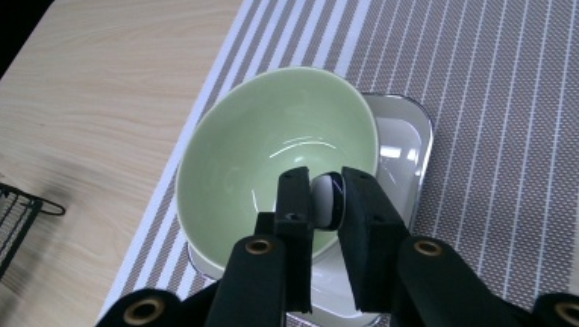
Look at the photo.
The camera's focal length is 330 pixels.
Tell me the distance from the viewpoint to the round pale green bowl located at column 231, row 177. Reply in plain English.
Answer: From the viewpoint of this photo, the round pale green bowl located at column 231, row 177 is 22.2 cm away.
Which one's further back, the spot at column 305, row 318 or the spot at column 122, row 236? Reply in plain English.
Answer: Of the spot at column 305, row 318 and the spot at column 122, row 236, the one sitting further away is the spot at column 122, row 236.
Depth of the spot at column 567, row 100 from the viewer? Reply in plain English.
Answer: Measured from the camera, the spot at column 567, row 100 is 19.2 cm away.
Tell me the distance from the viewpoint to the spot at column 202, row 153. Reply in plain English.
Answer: The z-distance from the camera to the spot at column 202, row 153 is 21.2 cm.
